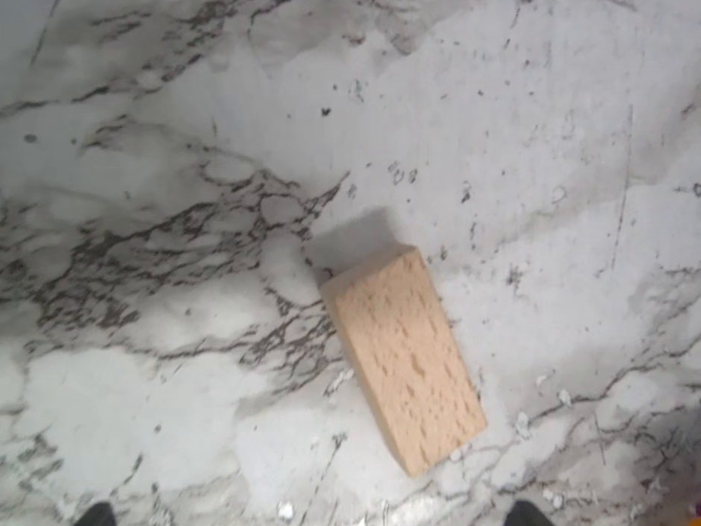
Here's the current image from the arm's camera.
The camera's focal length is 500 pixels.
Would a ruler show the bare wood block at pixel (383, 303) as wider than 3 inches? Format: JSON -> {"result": false}
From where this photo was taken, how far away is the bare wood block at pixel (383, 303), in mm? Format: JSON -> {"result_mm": 143}
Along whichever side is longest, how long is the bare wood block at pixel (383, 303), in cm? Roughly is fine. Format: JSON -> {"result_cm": 6}
